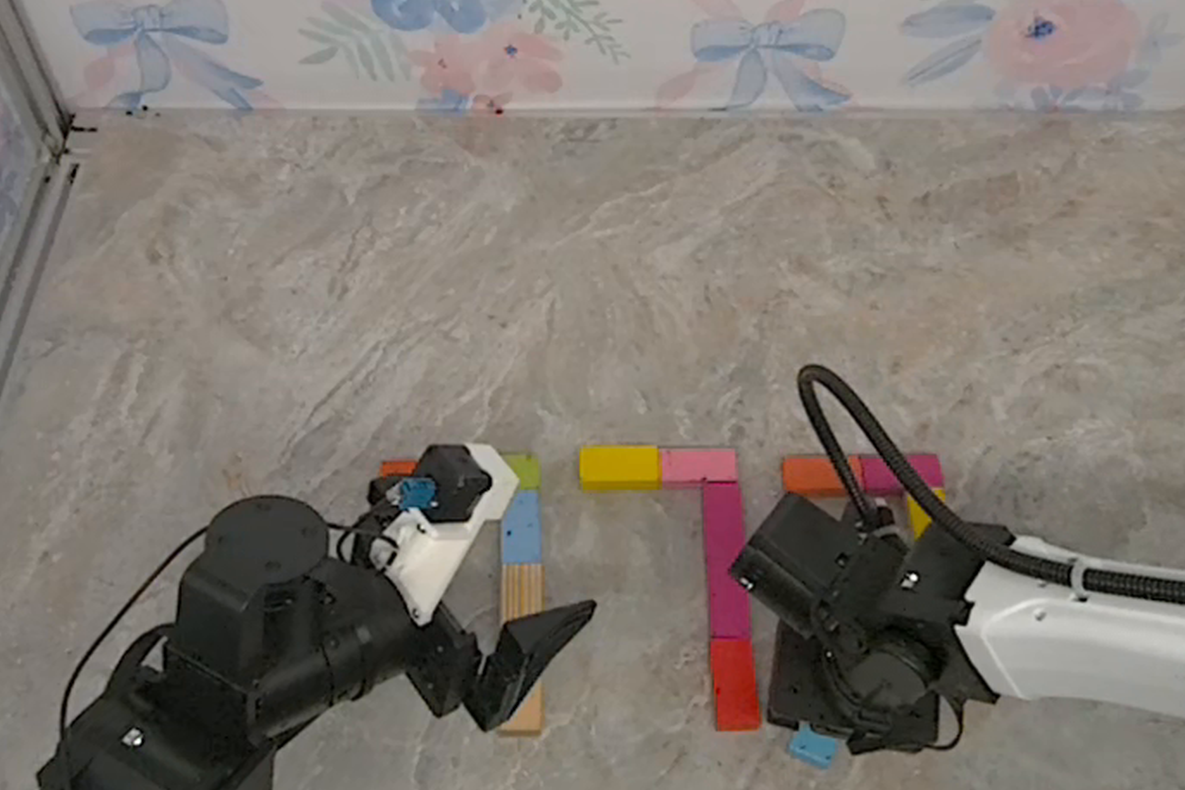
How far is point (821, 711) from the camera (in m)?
0.784
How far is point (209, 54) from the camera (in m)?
1.219
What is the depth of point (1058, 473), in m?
1.000
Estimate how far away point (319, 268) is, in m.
1.129
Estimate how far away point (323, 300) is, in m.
1.103
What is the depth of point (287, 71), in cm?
123.7
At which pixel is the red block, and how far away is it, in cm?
(732, 663), 89.6 cm
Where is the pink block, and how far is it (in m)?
(682, 466), 0.994 m
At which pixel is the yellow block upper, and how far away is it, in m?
(599, 468), 0.994 m
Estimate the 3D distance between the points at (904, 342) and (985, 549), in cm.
47.6
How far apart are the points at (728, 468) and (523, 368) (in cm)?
19.1
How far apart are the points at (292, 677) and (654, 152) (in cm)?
69.2
